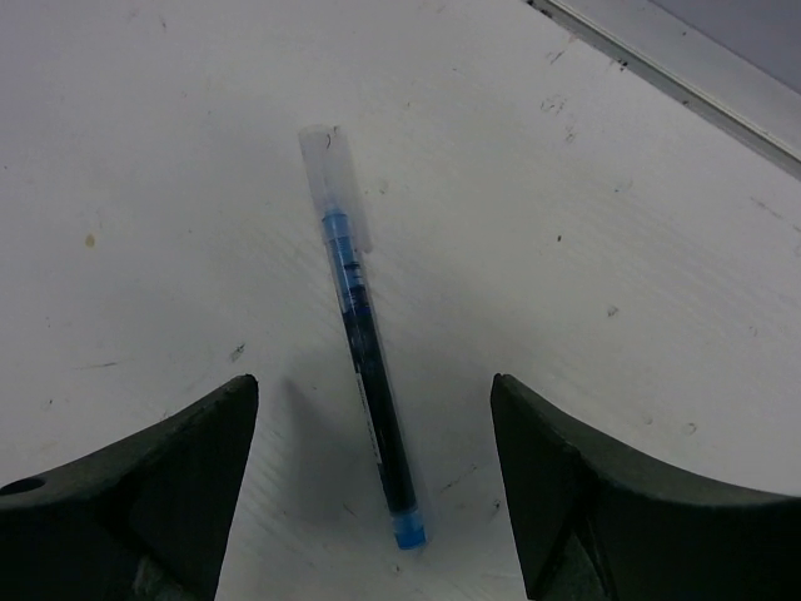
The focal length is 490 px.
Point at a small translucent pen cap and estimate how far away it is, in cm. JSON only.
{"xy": [323, 144], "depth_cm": 17.3}
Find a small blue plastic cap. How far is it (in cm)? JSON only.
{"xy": [407, 525], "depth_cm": 15.7}
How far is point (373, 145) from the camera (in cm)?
17.2
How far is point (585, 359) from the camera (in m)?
0.161
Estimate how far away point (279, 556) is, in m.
0.162
